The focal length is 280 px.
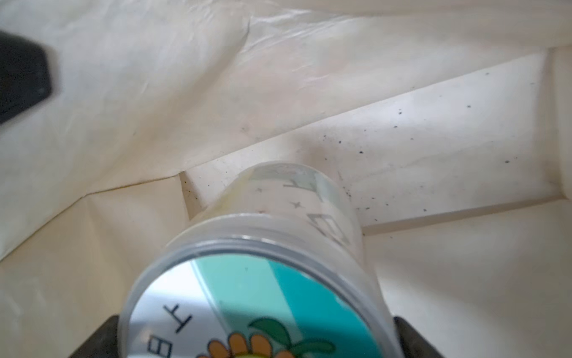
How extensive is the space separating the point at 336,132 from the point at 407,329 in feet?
0.500

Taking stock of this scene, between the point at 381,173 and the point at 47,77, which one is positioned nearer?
the point at 47,77

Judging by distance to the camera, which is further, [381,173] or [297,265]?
[381,173]

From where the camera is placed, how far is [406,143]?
8.74 inches

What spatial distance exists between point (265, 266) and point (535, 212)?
226mm

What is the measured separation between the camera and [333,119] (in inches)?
8.61

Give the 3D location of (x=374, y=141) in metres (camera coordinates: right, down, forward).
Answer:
(0.065, -0.027, 0.224)

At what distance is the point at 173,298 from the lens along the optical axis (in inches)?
3.10

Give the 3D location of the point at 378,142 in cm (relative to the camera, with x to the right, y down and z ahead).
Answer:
(6.8, -2.6, 22.4)

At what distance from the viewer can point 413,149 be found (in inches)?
8.78

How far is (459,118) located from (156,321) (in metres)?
0.218

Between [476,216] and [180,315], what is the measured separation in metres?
0.225

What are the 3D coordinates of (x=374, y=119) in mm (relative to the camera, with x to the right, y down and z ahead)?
(64, -42, 218)

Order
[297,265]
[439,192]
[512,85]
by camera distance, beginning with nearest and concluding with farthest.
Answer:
[297,265] < [512,85] < [439,192]

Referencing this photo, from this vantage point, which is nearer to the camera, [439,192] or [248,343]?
[248,343]

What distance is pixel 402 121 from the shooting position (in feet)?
0.710

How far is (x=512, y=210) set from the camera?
22.4 centimetres

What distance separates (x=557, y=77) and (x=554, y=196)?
7.7cm

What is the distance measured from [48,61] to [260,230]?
3.02 inches

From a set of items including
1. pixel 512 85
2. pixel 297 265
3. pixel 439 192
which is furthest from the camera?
pixel 439 192

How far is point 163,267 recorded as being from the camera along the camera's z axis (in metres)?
0.077

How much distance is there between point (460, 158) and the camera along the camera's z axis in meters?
0.221

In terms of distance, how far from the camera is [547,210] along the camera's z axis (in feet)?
0.710
